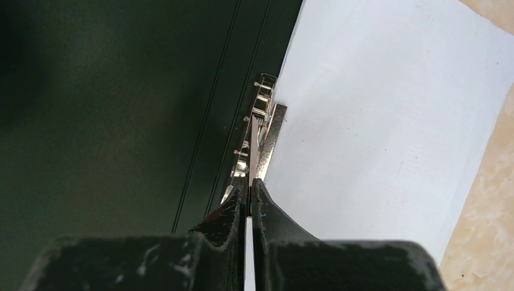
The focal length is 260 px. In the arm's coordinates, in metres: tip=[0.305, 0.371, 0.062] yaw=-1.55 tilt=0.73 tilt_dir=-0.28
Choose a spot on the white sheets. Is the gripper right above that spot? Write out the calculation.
White sheets: at (376, 121)
Where the gripper would land: (236, 166)
Error right in the picture: about 0.113 m
Error up in the picture: about 0.030 m
Picture right, in the arm's axes = (cos(yaw), sin(yaw)) = (cos(-1.55), sin(-1.55)) = (0.021, -1.000)
Picture up, in the arm's axes = (-sin(yaw), cos(yaw)) = (1.000, 0.021)
Move = error right * picture right + error up * picture up = 0.113 * (0.021, -1.000) + 0.030 * (1.000, 0.021) = (0.032, -0.112) m
New position = tip + move = (0.305, 0.371) + (0.032, -0.112) = (0.337, 0.259) m
Distance to move = sqrt(0.032^2 + (-0.112)^2) = 0.116 m
Lined up (within 0.02 m)? 0.116 >= 0.02, so no
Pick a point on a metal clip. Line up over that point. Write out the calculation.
Metal clip: at (262, 131)
Where the gripper would land: (236, 166)
Error right in the picture: about 0.018 m
Error up in the picture: about 0.025 m
Picture right, in the arm's axes = (cos(yaw), sin(yaw)) = (cos(-1.55), sin(-1.55)) = (0.021, -1.000)
Picture up, in the arm's axes = (-sin(yaw), cos(yaw)) = (1.000, 0.021)
Move = error right * picture right + error up * picture up = 0.018 * (0.021, -1.000) + 0.025 * (1.000, 0.021) = (0.025, -0.017) m
New position = tip + move = (0.305, 0.371) + (0.025, -0.017) = (0.330, 0.354) m
Distance to move = sqrt(0.025^2 + (-0.017)^2) = 0.030 m
Lined up before the move (within 0.02 m)? 0.030 >= 0.02, so no
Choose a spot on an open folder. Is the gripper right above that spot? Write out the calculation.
Open folder: at (121, 109)
Where the gripper would land: (236, 166)
Error right in the picture: about -0.073 m
Error up in the picture: about 0.041 m
Picture right, in the arm's axes = (cos(yaw), sin(yaw)) = (cos(-1.55), sin(-1.55)) = (0.021, -1.000)
Picture up, in the arm's axes = (-sin(yaw), cos(yaw)) = (1.000, 0.021)
Move = error right * picture right + error up * picture up = -0.073 * (0.021, -1.000) + 0.041 * (1.000, 0.021) = (0.039, 0.074) m
New position = tip + move = (0.305, 0.371) + (0.039, 0.074) = (0.344, 0.445) m
Distance to move = sqrt(0.039^2 + 0.074^2) = 0.084 m
Lined up (within 0.02 m)? 0.084 >= 0.02, so no
